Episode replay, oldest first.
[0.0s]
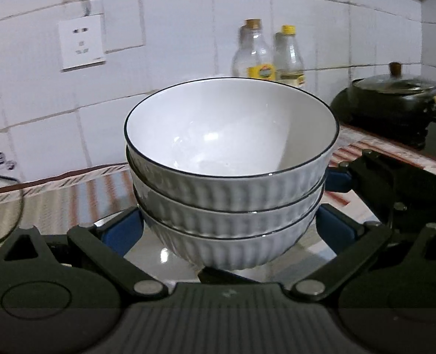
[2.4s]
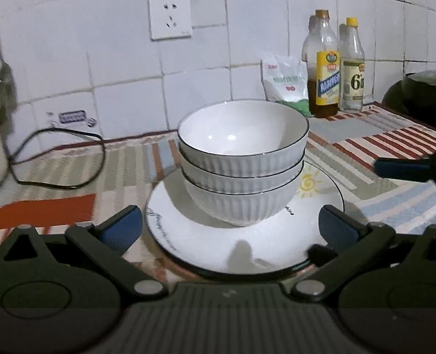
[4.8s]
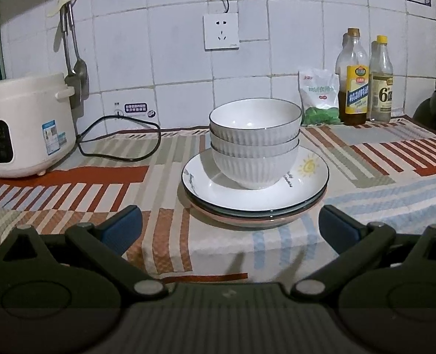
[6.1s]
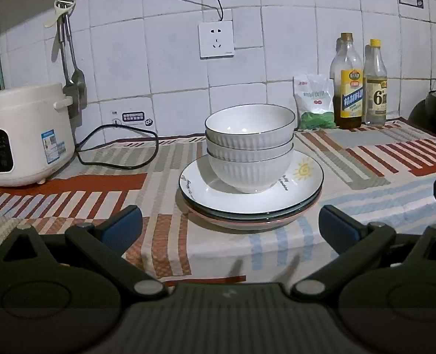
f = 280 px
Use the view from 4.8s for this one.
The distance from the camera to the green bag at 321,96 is 26.2 inches.
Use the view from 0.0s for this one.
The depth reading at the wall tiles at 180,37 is 19.6 inches.
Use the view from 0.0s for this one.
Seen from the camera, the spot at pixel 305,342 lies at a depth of 1.7 inches.
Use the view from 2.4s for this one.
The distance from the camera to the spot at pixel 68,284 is 2.3 inches.
